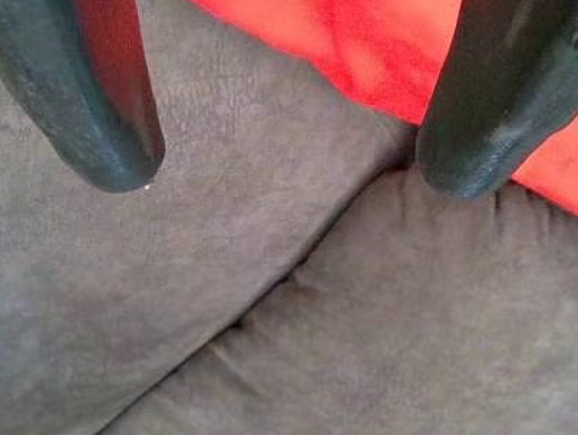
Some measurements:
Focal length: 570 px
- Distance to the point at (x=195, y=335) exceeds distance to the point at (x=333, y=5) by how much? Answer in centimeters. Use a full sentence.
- The camera's distance to the point at (x=195, y=335) is greater than its distance to the point at (x=333, y=5) by 22.7 centimetres.
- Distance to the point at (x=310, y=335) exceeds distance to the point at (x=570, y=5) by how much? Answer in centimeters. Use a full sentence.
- The camera's distance to the point at (x=310, y=335) is greater than its distance to the point at (x=570, y=5) by 33.7 centimetres.
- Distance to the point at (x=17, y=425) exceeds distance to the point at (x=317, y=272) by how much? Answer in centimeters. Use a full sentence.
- The camera's distance to the point at (x=17, y=425) is greater than its distance to the point at (x=317, y=272) by 8.7 centimetres.
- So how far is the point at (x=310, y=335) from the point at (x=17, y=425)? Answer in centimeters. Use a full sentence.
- The distance of the point at (x=310, y=335) from the point at (x=17, y=425) is about 28.0 centimetres.
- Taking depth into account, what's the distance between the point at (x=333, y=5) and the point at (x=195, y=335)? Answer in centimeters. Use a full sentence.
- Measured point to point, the point at (x=333, y=5) and the point at (x=195, y=335) are 30.3 centimetres apart.
